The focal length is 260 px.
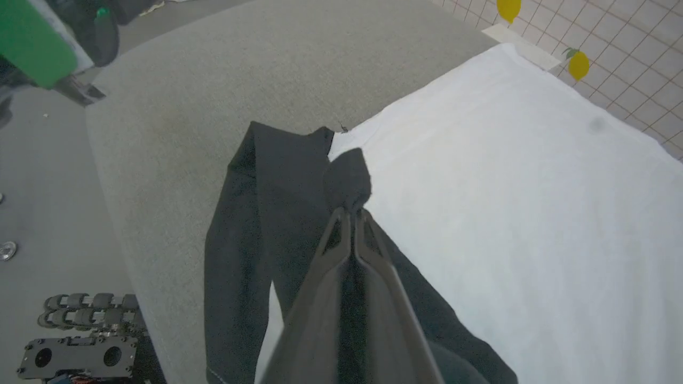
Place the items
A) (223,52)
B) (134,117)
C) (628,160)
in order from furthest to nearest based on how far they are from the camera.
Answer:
(223,52) > (134,117) > (628,160)

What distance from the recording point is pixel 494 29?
0.746 metres

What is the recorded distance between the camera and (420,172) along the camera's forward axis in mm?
217

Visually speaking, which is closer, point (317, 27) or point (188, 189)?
point (188, 189)

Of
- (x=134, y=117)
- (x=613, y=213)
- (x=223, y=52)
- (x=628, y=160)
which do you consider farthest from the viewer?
(x=223, y=52)

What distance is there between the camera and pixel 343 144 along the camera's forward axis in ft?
0.758

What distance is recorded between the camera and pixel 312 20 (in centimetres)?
34.7

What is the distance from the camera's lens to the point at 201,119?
10.27 inches

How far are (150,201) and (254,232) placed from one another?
105mm

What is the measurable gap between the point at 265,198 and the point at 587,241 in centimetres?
23.7

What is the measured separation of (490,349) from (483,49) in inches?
12.96

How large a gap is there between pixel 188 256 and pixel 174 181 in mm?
74

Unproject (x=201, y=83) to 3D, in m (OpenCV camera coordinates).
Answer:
(-0.155, -0.120, 0.287)

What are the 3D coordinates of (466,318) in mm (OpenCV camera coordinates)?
(78, 80, 164)

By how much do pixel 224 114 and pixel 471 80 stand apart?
0.858ft

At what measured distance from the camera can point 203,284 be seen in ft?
0.611

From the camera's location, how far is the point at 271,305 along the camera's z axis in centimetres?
17.2

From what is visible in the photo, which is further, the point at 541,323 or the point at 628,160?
the point at 628,160

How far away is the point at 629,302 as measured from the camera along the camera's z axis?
16.6 cm

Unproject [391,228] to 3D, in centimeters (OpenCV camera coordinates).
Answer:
(3.7, 2.7, 19.4)

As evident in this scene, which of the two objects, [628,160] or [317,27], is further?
[317,27]

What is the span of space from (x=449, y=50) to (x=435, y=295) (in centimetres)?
28.7

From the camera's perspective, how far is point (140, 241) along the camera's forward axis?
8.04 inches
